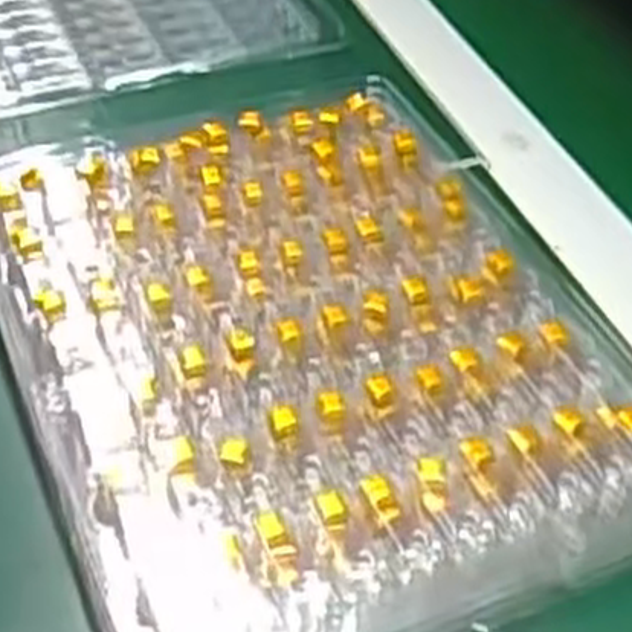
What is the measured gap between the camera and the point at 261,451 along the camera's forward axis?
40.5 cm

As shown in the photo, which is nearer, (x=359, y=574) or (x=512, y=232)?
(x=359, y=574)

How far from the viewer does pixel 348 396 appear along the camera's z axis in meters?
0.424

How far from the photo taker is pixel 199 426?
41.5 cm

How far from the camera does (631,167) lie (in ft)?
2.817

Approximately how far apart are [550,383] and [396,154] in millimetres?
141

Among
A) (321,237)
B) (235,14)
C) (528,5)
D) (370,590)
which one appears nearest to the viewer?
(370,590)

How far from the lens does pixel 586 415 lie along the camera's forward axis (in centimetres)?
41.7

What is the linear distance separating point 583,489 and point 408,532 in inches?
2.40

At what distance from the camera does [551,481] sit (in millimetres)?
397

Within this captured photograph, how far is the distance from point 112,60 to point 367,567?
351mm

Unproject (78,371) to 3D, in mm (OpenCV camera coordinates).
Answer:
(-82, 19, 437)

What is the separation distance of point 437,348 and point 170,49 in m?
0.280

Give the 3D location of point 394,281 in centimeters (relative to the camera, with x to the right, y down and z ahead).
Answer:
(3.0, -1.3, 47.1)

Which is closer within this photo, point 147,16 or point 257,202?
point 257,202

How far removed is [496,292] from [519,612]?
0.127 meters

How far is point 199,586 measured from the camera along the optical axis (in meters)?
0.374

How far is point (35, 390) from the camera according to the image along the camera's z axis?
17.29 inches

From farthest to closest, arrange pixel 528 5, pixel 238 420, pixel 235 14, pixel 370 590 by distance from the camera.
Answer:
pixel 528 5 → pixel 235 14 → pixel 238 420 → pixel 370 590

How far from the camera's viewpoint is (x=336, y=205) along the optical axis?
504 mm

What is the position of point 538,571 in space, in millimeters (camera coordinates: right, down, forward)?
(70, 80, 390)

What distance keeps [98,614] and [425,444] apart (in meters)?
0.115

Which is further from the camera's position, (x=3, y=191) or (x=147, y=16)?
(x=147, y=16)
